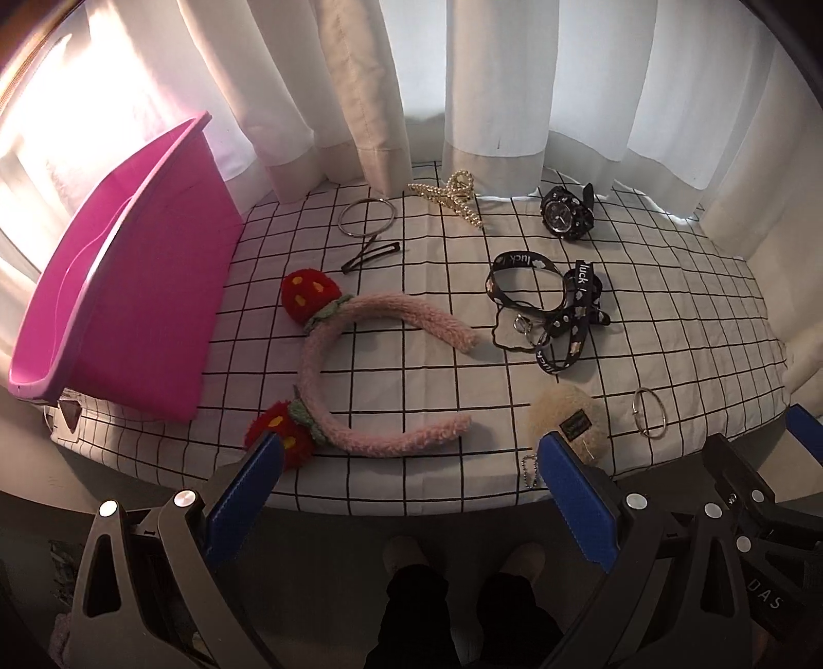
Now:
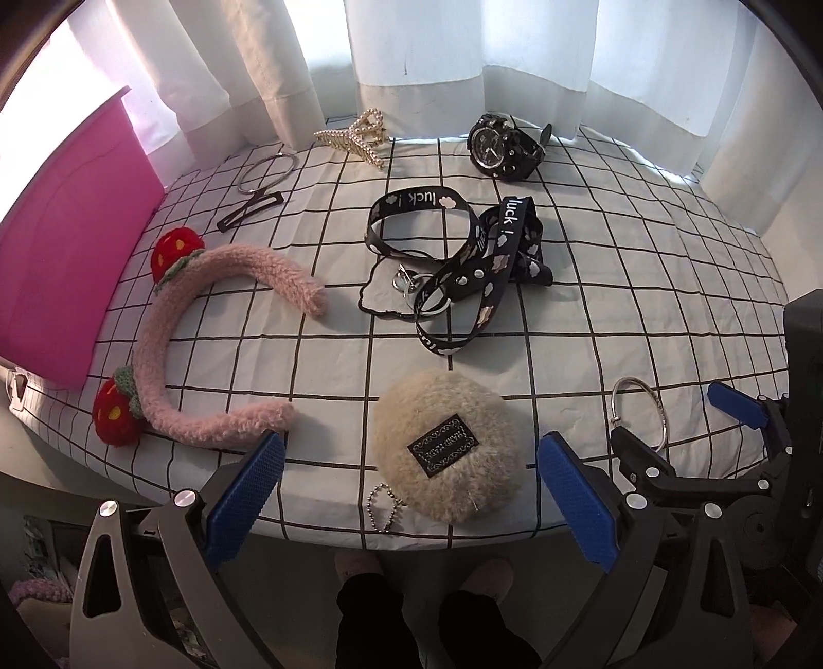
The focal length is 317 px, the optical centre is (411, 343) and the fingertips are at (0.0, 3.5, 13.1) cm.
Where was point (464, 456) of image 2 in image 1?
[586, 431]
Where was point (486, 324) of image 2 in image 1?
[577, 353]
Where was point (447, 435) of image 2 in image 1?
[578, 419]
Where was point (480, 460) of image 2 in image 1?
[592, 433]
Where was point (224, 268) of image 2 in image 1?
[373, 311]
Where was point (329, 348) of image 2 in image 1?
[479, 374]
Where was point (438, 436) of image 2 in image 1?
[575, 421]
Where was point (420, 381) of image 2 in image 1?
[560, 390]
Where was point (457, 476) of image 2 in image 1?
[582, 441]
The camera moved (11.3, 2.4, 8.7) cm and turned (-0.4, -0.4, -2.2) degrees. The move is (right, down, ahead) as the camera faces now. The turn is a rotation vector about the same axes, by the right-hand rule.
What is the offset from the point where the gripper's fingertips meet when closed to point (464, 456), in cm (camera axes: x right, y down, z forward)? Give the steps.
Match in image 1: (586, 431)
Lens distortion: too large to triangulate
Depth by eye ≈ 12.0 cm
Right of the camera ≈ 2.1 cm
Down from the camera ≈ 4.5 cm
Offset = (right, down, depth) − fingertips = (2.1, 4.5, 12.0) − (0.0, 3.5, 13.1) = (2.1, 1.0, -1.1) cm
Between the fingers? maybe
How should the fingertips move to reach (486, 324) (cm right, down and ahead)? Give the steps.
Match in image 1: (577, 353)
Lens distortion: too large to triangulate
Depth by eye ≈ 17.6 cm
Right of the camera = (x − centre x) × depth ÷ focal length = (486 − 411) × 17.6 ÷ 317 = 4.2 cm
Down from the camera = (y − centre y) × depth ÷ focal length = (324 − 343) × 17.6 ÷ 317 = -1.1 cm
Offset = (right, down, depth) − fingertips = (4.2, -1.1, 17.6) − (0.0, 3.5, 13.1) = (4.2, -4.6, 4.5) cm
Between the fingers? no
